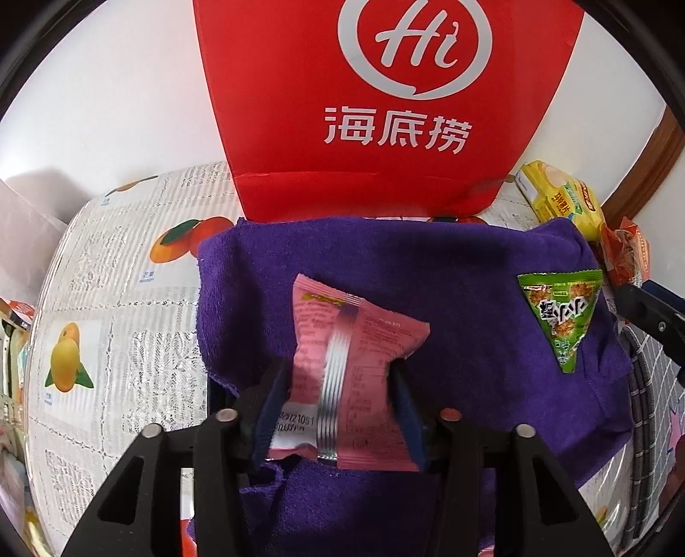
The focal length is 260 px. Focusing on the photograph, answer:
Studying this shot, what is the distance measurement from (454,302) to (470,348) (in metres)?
0.035

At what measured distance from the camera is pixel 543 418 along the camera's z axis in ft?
0.451

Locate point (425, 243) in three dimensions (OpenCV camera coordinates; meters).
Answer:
(0.060, -0.037, 0.171)

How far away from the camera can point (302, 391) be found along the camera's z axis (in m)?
0.108

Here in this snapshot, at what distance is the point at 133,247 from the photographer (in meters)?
0.190

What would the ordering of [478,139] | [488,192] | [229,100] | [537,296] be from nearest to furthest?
[229,100]
[478,139]
[537,296]
[488,192]

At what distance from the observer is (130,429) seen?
121mm

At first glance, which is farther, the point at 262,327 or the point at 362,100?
the point at 262,327

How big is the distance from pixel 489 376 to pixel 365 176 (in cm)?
16.3

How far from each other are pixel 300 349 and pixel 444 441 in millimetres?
73

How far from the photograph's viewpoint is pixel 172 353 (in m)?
0.151

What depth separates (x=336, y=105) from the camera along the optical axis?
0.119 m

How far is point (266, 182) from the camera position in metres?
0.169

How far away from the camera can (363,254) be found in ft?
0.553

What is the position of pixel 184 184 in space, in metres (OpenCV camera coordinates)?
(-0.167, -0.122, 0.231)

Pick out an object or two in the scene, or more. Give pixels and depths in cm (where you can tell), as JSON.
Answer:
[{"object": "purple towel", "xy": [450, 274], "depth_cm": 18.2}, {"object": "red paper bag", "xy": [385, 107], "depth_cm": 12.1}, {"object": "fruit-print tablecloth", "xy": [107, 300]}, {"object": "pink snack packet", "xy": [351, 356], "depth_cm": 10.7}]

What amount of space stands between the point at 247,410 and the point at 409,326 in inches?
3.80

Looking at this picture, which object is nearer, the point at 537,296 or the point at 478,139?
the point at 478,139
